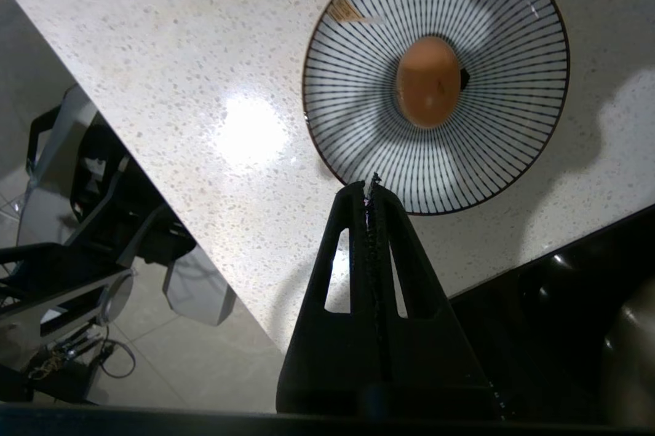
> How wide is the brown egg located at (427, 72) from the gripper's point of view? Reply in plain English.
roughly 1.7 in
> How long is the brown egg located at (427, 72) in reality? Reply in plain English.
Roughly 2.3 in at its longest.
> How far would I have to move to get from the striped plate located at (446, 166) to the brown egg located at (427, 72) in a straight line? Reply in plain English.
Just about 3.3 in.
